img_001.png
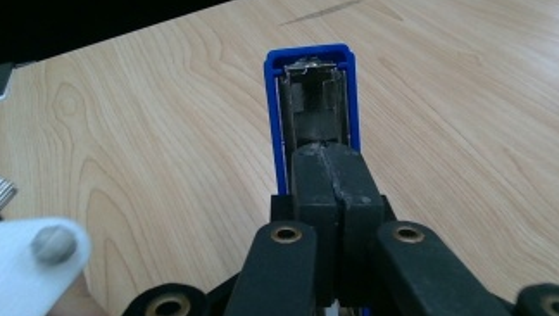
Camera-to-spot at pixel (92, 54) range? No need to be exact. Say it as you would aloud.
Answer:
three hundred thirty-one millimetres
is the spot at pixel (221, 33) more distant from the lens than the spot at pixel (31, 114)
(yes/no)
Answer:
yes
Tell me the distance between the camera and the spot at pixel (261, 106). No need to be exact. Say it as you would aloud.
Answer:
two hundred sixty-six millimetres
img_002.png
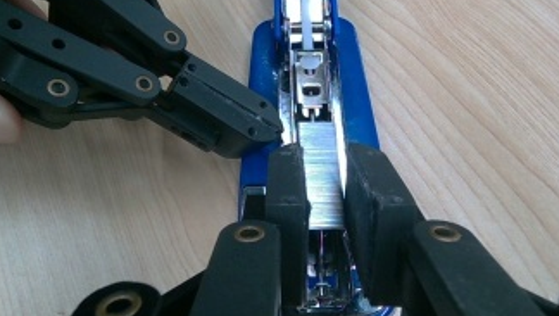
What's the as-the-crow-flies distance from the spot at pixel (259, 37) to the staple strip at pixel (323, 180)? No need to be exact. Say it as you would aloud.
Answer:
one hundred one millimetres
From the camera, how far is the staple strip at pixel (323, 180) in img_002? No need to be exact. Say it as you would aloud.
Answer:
ninety-five millimetres
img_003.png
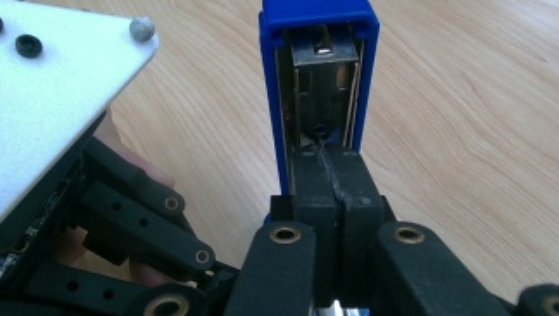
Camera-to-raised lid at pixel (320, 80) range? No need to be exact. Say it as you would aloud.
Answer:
ninety-three millimetres
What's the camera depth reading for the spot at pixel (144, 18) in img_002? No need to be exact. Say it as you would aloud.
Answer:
one hundred sixteen millimetres
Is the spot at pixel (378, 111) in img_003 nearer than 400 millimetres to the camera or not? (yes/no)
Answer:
yes
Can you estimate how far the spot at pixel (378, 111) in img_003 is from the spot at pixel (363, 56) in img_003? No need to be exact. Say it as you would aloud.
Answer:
one hundred fifty-three millimetres
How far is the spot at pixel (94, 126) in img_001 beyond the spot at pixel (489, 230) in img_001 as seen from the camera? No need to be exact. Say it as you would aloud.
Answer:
seventy-nine millimetres
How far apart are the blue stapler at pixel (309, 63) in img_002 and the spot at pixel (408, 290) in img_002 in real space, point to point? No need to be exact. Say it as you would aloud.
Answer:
eighty-seven millimetres
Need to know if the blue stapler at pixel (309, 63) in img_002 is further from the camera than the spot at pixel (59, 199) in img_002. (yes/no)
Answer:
no
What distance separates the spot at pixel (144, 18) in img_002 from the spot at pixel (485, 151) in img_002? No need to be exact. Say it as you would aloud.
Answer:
one hundred forty-two millimetres
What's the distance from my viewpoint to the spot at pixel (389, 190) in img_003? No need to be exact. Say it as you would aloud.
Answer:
two hundred five millimetres
